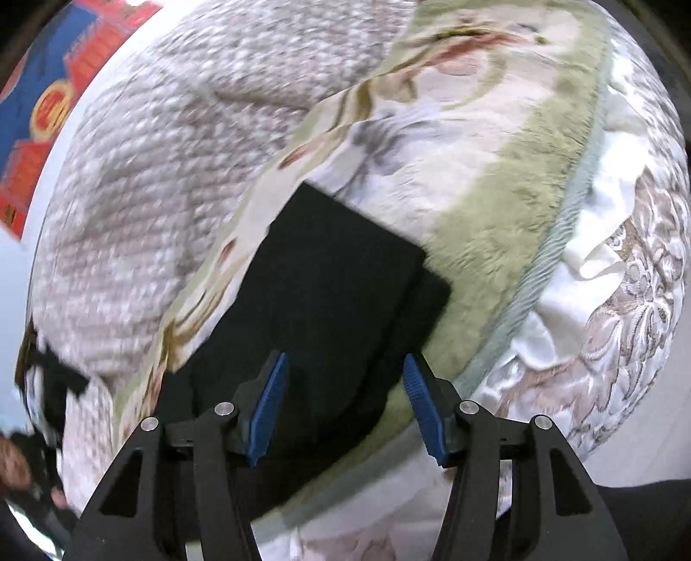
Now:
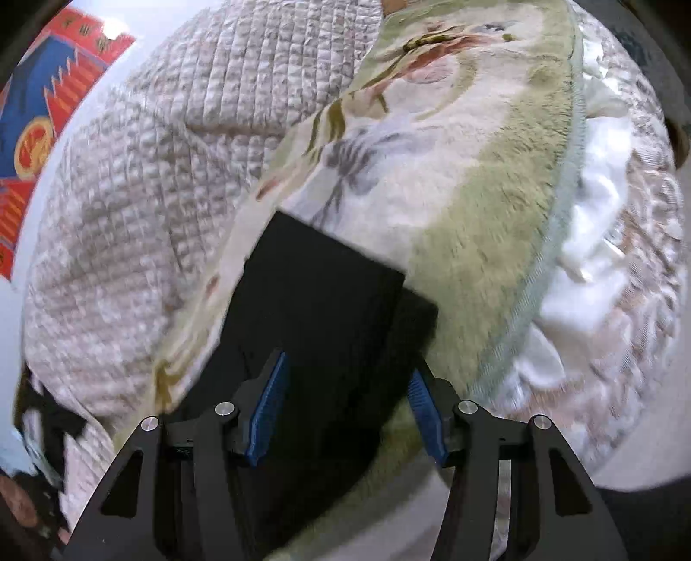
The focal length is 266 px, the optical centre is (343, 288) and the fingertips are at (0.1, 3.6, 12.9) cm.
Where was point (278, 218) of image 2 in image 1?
[304, 188]
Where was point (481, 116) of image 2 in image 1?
[505, 115]
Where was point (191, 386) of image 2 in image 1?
[200, 345]
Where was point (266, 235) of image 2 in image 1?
[292, 202]
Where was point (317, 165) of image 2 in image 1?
[343, 142]
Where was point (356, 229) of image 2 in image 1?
[378, 206]
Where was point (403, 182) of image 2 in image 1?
[427, 168]
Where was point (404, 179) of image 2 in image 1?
[428, 165]
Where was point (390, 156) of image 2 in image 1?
[416, 142]
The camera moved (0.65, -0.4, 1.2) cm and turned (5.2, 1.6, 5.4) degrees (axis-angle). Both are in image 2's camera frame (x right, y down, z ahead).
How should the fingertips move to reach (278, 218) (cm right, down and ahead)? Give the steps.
In image 1: (304, 188)
Lens distortion: small
Without the rotation = (304, 188) rotated by (-5.2, -1.6, -5.4) degrees = (290, 219)
Shift in x = 290 − 278 = 12 px
Pixels from centre = 290 − 343 = -53 px
Depth = (focal length × move right − pixels from centre × move ahead) ÷ shift = (266 × 0.65 − (-53) × 1.2) ÷ 12 = (172.9 − (-63.6)) ÷ 12 = 236.5 ÷ 12 = 19.7 cm
Right of the camera ≈ -5.1 cm
Down from the camera ≈ -5.5 cm
From the fingertips = (right, down, depth) − fingertips = (-5.1, -5.5, 19.7) − (0.1, 3.6, 12.9) = (-5.2, -9.1, 6.8) cm
Would the fingertips close on that exact spot? no
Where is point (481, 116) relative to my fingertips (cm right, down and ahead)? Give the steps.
In image 1: (505, 115)
Lens distortion: too large to triangulate
Depth ≈ 13.6 cm
Right of the camera ≈ 9.5 cm
Down from the camera ≈ -11.9 cm
From the fingertips = (right, down, depth) − fingertips = (9.5, -11.9, 13.6) − (0.1, 3.6, 12.9) = (9.4, -15.5, 0.7) cm
Would the fingertips close on that exact spot? no
